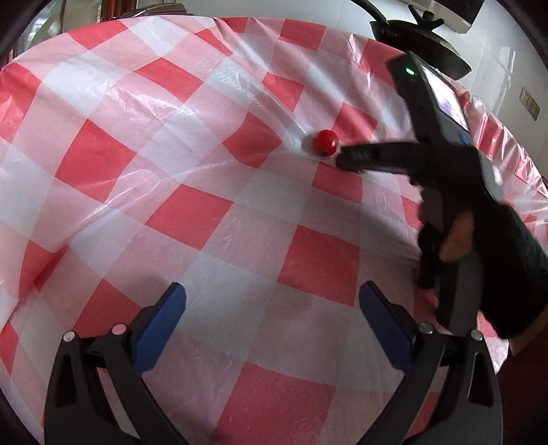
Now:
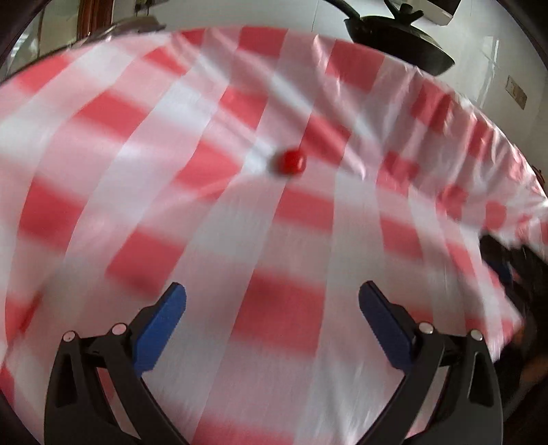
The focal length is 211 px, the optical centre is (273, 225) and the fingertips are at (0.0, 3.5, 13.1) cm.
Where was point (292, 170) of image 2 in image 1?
[325, 151]
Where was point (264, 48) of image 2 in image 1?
[303, 40]
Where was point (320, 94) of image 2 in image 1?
[352, 85]
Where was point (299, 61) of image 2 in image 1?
[335, 55]
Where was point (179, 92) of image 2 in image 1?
[227, 69]
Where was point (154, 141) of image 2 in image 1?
[206, 108]
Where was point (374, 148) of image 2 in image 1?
[398, 138]
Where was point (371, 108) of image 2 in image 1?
[396, 102]
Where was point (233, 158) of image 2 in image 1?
[274, 133]
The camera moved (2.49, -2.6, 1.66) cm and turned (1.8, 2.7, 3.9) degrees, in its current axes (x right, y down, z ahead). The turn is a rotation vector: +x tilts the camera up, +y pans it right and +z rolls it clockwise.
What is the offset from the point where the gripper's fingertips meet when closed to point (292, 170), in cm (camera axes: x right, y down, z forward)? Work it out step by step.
Match in image 1: (325, 151)
Lens distortion: too large to triangulate
Depth ≈ 22.9 cm
Right of the camera ≈ 2.2 cm
Down from the camera ≈ -6.1 cm
From the fingertips = (right, down, depth) − fingertips = (2.2, -6.1, 22.9) − (0.0, 3.5, 13.1) = (2.2, -9.6, 9.8) cm
Between the fingers? no
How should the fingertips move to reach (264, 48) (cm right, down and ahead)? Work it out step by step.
Match in image 1: (303, 40)
Lens distortion: too large to triangulate
Depth ≈ 18.3 cm
Right of the camera ≈ -1.0 cm
Down from the camera ≈ -20.7 cm
From the fingertips = (right, down, depth) − fingertips = (-1.0, -20.7, 18.3) − (0.0, 3.5, 13.1) = (-1.0, -24.2, 5.2) cm
Between the fingers? no
